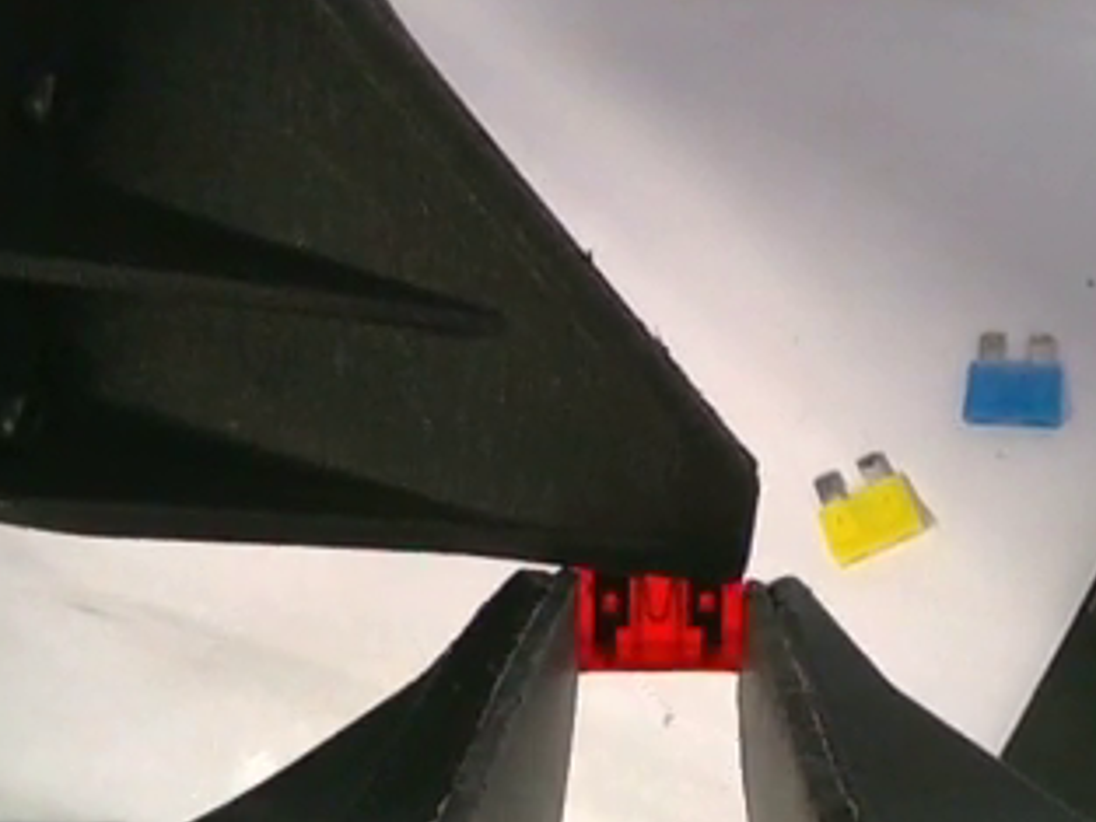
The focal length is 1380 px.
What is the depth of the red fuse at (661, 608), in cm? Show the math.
Actual span ≈ 1.0 cm
Edges: (661, 575), (661, 669)
Apparent span = 669 − 575 = 94 px
Distance from the camera = focal length × actual span / apparent span = 1380 × 1.0 / 94 = 14.7 cm
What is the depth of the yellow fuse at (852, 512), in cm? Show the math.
Actual span ≈ 2.0 cm
Edges: (819, 527), (912, 487)
Apparent span = √((912 − 819)² + (527 − 487)²) = 101 px
Distance from the camera = focal length × actual span / apparent span = 1380 × 2.0 / 101 = 27.3 cm
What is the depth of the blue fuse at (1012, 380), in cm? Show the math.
Actual span ≈ 1.8 cm
Edges: (968, 378), (1063, 383)
Apparent span = √((1063 − 968)² + (383 − 378)²) = 95 px
Distance from the camera = focal length × actual span / apparent span = 1380 × 1.8 / 95 = 26.1 cm
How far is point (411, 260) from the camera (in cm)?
13.5
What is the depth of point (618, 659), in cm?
14.7
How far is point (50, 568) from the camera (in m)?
0.33
